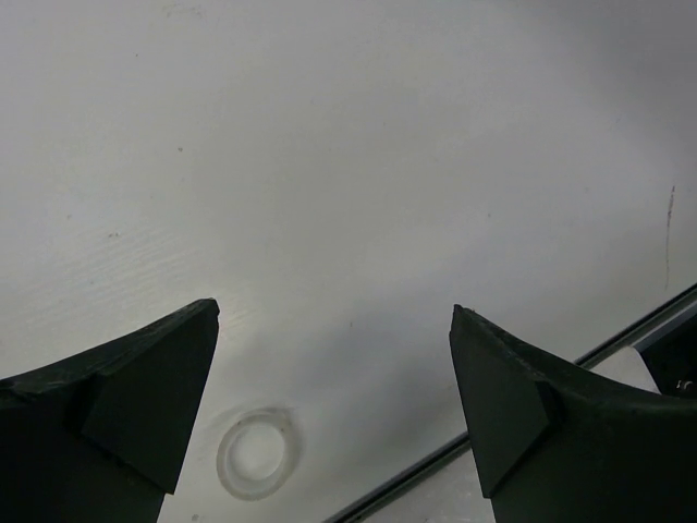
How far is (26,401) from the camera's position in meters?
0.063

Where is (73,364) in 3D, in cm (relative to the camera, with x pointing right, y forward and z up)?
(-5.7, 8.8, -2.1)

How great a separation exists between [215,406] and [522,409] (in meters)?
0.243

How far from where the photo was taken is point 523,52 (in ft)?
1.258

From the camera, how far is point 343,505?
0.952ft

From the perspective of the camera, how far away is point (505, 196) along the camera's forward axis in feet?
1.164

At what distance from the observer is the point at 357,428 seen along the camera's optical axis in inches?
11.83

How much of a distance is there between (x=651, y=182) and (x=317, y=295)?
12.78 inches

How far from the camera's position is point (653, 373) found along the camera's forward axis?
34.6cm

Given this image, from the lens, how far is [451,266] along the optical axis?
335mm

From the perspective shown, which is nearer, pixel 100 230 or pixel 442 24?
pixel 100 230

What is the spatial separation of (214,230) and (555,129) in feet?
0.999

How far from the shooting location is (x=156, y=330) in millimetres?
111

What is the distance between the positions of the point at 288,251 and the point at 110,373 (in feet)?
0.755

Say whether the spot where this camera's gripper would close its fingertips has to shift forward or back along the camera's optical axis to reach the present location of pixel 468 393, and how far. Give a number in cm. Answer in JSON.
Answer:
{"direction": "back", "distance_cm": 2.5}

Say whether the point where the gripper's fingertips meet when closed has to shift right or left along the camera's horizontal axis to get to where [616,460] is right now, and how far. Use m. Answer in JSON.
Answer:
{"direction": "right", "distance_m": 0.042}

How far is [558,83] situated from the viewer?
15.18 inches

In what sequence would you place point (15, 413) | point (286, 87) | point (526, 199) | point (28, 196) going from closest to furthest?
point (15, 413)
point (28, 196)
point (286, 87)
point (526, 199)

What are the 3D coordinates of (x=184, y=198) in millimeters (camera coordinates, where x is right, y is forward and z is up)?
(-117, 304, 47)

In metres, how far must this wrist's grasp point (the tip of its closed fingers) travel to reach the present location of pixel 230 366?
0.168

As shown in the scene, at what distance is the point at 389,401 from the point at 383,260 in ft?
0.337

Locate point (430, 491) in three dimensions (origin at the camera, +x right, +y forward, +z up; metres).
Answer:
(0.058, 0.300, -0.160)

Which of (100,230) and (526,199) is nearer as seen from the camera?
(100,230)

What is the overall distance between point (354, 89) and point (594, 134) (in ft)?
0.730

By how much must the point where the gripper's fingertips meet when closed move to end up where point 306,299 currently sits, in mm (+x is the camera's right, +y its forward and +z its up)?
(-24, 159, -8)

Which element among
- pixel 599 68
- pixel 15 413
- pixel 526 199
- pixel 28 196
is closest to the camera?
pixel 15 413
